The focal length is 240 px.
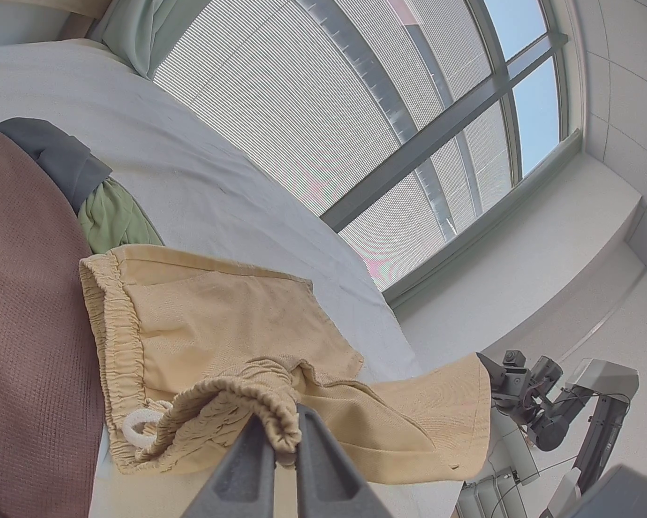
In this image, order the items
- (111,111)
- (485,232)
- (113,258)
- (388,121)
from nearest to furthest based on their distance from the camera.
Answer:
(113,258) < (111,111) < (388,121) < (485,232)

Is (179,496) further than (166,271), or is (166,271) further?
(166,271)

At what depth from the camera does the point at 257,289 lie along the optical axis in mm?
361

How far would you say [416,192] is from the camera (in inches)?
64.61

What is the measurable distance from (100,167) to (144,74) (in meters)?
0.85

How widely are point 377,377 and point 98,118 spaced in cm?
81.1

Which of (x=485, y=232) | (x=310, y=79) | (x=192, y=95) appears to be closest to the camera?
(x=192, y=95)

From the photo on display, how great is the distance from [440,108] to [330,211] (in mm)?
992

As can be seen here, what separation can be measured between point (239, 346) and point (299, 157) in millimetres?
1256

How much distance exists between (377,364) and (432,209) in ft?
4.92

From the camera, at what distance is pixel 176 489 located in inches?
3.93

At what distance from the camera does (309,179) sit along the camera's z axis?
4.664 ft

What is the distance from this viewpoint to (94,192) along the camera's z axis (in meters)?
0.17

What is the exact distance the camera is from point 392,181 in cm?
148.3

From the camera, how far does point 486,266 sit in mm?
1939

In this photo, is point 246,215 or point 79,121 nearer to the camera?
point 79,121

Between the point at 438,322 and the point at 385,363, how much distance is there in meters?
1.57

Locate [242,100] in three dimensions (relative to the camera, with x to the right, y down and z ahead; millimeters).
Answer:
(-347, -751, 986)

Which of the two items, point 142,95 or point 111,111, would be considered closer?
point 111,111

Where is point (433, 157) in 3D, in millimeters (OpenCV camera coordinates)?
(728, -658, 1502)

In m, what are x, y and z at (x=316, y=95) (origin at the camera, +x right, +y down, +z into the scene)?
(-0.010, -0.815, 1.104)

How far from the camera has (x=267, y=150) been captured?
121.0 centimetres

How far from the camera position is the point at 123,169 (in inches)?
10.68
